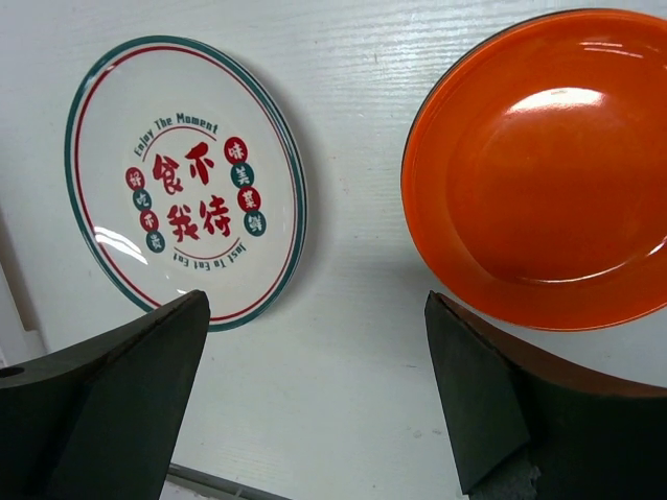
which nearer the point at (620, 28) or the plain orange-red plate at (543, 177) = The point at (620, 28).
the point at (6, 205)/the point at (492, 234) closer to camera = The point at (492, 234).
distance between the point at (539, 282) and the plain orange-red plate at (543, 177) = 5.7 cm.
the point at (244, 44) z distance from camera = 25.9 cm.
the point at (214, 428) observed depth = 37.3 cm.
real distance the point at (6, 205) to the point at (492, 234) = 43.9 cm.
nearest to cam (the point at (408, 397)|the point at (539, 282)) = The point at (539, 282).
